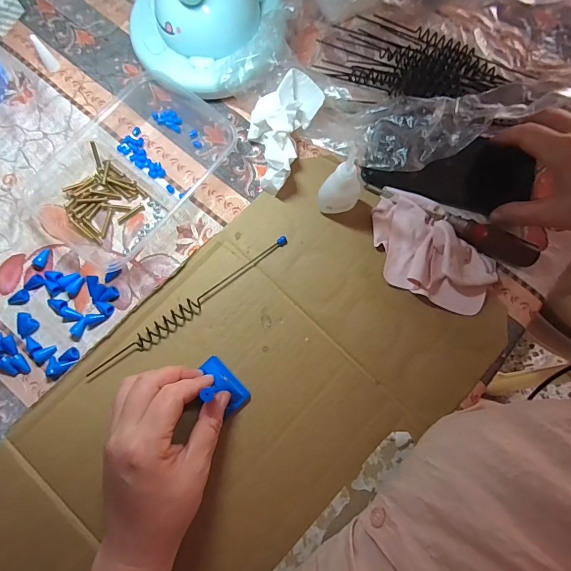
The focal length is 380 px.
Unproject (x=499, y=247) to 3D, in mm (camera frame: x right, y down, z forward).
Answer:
(187, -33, 330)

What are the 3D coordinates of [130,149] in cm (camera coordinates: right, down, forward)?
(-14.5, -12.7, 35.2)

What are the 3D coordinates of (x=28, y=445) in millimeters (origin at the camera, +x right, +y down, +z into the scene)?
(-203, 127, 298)

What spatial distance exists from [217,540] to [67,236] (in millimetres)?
281

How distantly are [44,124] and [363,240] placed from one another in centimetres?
32.5

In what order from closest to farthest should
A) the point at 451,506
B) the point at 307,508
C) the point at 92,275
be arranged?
the point at 451,506 < the point at 307,508 < the point at 92,275

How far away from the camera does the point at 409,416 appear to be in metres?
0.304

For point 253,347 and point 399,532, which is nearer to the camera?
point 399,532

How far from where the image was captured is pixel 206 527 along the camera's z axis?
29.0 centimetres

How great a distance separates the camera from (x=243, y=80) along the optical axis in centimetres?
34.0

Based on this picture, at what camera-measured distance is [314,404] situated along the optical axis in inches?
12.13

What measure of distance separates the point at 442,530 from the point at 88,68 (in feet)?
1.597

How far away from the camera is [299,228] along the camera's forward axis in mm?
336

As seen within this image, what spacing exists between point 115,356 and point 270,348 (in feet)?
0.417

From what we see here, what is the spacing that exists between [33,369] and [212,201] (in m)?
0.205

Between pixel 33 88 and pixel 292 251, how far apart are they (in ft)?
1.001

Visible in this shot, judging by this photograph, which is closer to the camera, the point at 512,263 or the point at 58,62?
the point at 512,263

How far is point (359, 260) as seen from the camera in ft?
1.084

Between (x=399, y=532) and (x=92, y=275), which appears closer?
(x=399, y=532)

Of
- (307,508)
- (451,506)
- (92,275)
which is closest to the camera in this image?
(451,506)

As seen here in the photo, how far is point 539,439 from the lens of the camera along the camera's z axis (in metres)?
0.228

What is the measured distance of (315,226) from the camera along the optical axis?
337 millimetres

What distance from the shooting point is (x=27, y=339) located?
0.315 metres
